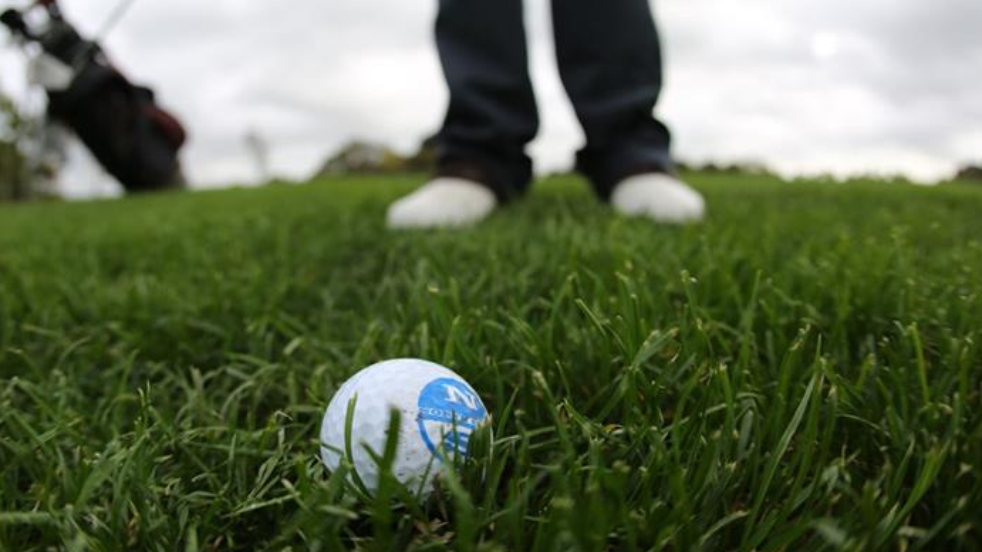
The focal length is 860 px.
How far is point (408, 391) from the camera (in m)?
0.222
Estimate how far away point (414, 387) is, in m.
0.223
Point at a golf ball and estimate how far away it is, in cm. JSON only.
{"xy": [418, 421], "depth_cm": 21.6}
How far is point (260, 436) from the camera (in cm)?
24.0
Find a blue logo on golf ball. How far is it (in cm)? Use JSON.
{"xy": [449, 414], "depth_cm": 21.9}
